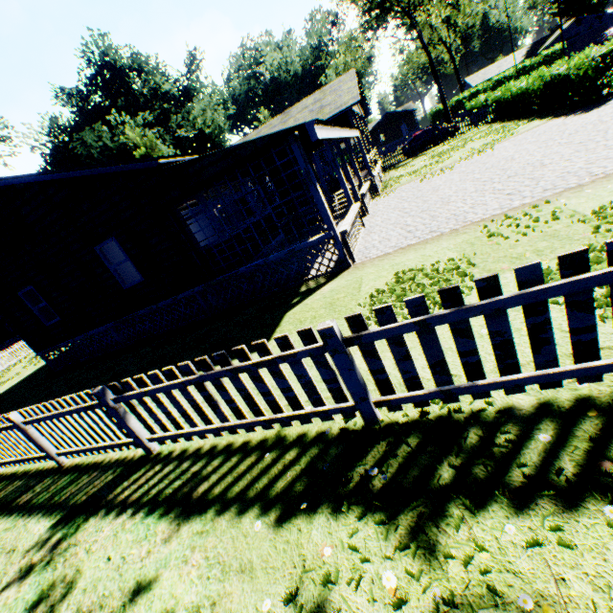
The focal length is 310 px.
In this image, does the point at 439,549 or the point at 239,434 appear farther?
the point at 239,434

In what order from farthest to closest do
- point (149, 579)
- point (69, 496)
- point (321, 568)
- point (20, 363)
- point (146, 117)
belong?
point (146, 117), point (20, 363), point (69, 496), point (149, 579), point (321, 568)

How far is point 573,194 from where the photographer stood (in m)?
6.06

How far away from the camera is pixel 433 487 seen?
2.48 metres

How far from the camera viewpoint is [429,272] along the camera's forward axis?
575 cm

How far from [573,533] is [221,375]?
316 cm

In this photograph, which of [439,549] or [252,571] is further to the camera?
[252,571]

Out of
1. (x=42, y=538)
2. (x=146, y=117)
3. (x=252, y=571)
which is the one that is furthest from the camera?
(x=146, y=117)

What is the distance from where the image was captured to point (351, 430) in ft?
10.8

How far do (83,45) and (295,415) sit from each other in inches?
2322

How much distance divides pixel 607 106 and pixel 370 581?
54.8 feet

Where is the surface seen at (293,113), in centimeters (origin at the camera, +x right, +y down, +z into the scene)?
(-79, -1182, 1877)

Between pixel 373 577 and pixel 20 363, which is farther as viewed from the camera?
pixel 20 363

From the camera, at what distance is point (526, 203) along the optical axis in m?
6.73

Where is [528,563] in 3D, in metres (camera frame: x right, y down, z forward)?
(1.35, 1.56, 1.86)

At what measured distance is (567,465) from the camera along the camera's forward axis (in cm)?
221

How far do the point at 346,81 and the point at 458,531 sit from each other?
68.2 feet

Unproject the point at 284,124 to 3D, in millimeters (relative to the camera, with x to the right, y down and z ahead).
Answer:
(-1273, -10724, 18109)

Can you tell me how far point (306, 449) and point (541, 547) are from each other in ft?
6.89

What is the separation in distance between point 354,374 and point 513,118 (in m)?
24.7

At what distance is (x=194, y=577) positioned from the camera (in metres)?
2.71

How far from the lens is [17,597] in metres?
3.41

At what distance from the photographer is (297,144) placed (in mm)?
7156
